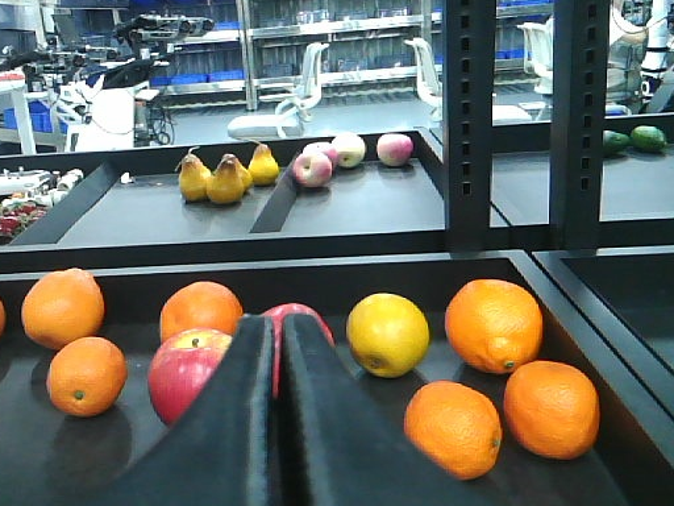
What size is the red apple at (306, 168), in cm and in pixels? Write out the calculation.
Physical span ≈ 8.6 cm
Edges: (291, 168), (332, 168)
Apparent span = 332 − 291 = 41 px
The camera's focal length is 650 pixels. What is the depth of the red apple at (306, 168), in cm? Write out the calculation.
Depth = focal length × physical span / apparent span = 650 × 8.6 / 41 = 136.3 cm
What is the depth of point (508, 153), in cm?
152.0
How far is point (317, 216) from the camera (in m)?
1.203
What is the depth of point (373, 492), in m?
0.066
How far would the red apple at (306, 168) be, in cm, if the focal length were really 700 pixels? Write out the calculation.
Depth = focal length × physical span / apparent span = 700 × 8.6 / 41 = 146.8 cm
